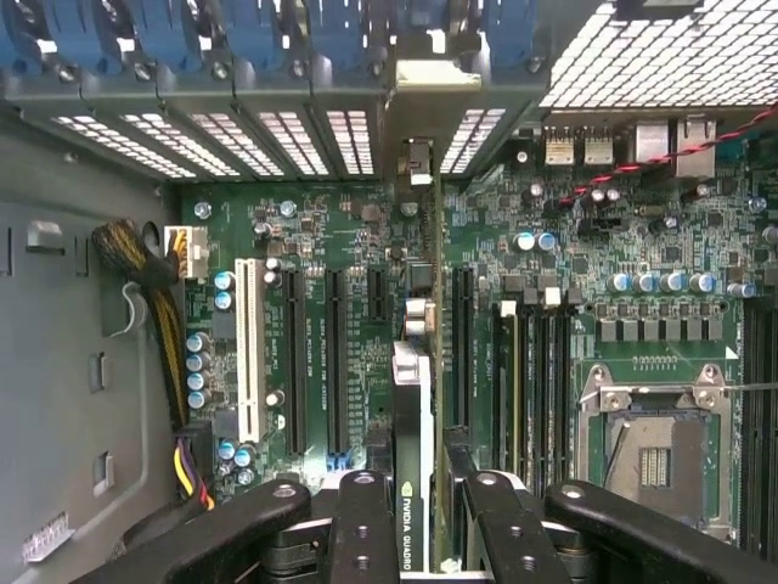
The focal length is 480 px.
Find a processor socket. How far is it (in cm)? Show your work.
Pixel: (657, 458)
Edge pixels: (578, 451), (731, 451)
Size in pixels = 731 − 578 = 153 px
Real size ≈ 7.7 cm
Depth = focal length × real size ÷ size in pixels = 480 × 7.7 ÷ 153 = 24.2 cm
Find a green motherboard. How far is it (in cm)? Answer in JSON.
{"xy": [365, 232], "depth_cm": 23.4}
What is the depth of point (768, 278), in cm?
23.1
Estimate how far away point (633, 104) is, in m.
0.191
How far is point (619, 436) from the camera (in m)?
0.235
